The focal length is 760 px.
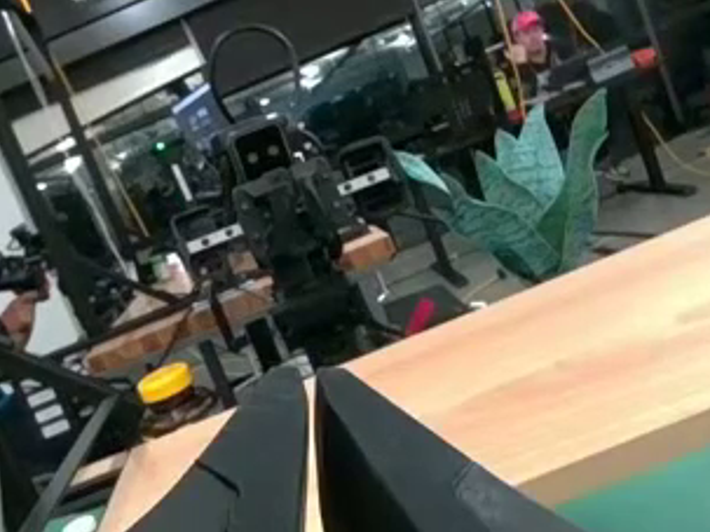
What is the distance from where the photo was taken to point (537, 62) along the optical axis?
156.21 inches

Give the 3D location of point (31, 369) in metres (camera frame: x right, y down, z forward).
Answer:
(-0.329, 0.105, 0.740)

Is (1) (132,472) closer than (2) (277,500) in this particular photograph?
No

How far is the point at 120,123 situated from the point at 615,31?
2534mm

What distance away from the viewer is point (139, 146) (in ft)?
11.461

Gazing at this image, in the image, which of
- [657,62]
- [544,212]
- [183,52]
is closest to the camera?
[544,212]

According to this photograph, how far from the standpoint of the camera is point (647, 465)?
230 millimetres

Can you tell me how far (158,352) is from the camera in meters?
1.819

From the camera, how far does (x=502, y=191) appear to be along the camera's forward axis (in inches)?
25.00

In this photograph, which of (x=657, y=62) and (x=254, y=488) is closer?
(x=254, y=488)

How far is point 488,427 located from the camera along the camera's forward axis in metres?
0.267

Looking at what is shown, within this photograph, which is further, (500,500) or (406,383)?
(406,383)

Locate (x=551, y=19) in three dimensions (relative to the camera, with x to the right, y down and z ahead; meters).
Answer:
(0.967, -1.236, 4.027)

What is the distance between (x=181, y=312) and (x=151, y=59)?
2.259 metres

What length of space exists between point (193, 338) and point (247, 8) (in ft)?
8.041

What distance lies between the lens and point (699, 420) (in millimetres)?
231

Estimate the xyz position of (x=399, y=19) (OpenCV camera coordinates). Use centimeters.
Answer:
(20.6, -123.1, 391.4)

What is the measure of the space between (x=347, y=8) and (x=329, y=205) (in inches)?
136.63

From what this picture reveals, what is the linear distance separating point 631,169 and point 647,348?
4011 millimetres

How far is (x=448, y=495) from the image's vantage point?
71 millimetres

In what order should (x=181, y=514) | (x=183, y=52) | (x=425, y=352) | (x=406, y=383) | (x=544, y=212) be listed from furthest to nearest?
(x=183, y=52) → (x=544, y=212) → (x=425, y=352) → (x=406, y=383) → (x=181, y=514)

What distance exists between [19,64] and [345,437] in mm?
3525

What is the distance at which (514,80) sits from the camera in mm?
3957
